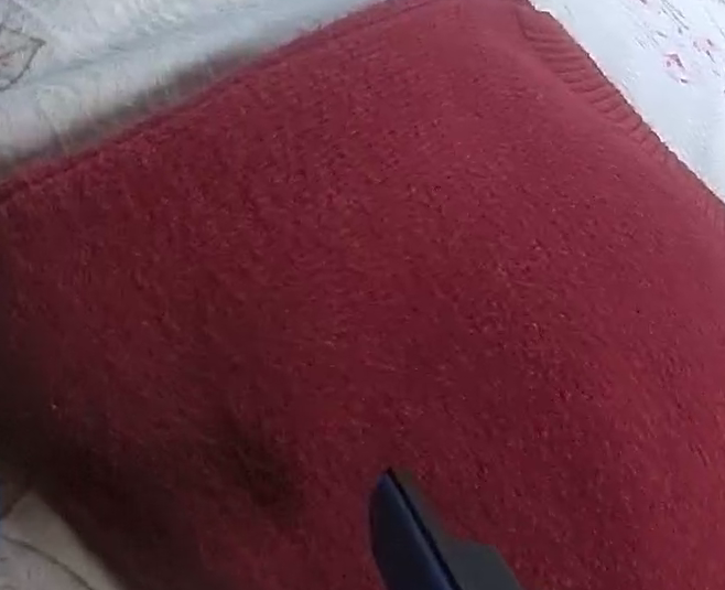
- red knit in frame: Yes.
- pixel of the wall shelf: Can't see any wall shelf.
